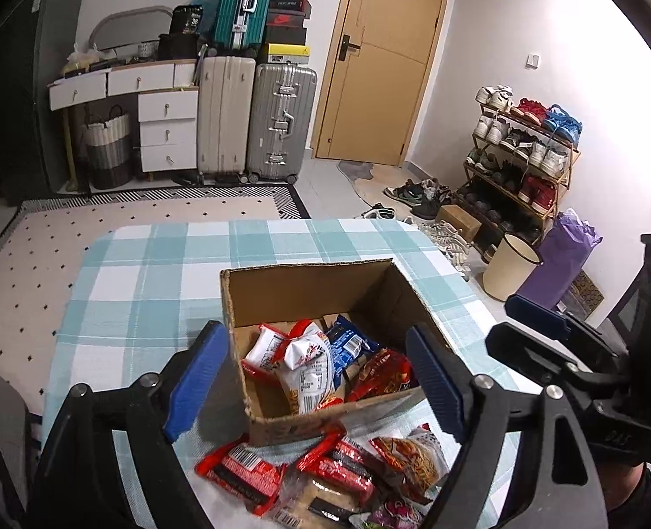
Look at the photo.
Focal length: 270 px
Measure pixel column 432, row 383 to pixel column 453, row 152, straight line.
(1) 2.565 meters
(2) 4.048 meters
1
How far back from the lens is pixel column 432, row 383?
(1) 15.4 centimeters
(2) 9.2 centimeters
2
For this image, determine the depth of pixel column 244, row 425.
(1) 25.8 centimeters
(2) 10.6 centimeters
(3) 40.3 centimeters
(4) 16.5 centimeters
1
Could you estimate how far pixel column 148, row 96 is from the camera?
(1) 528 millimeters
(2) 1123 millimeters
2
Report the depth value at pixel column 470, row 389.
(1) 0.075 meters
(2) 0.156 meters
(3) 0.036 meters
1
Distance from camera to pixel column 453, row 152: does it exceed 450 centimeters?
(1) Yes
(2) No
2
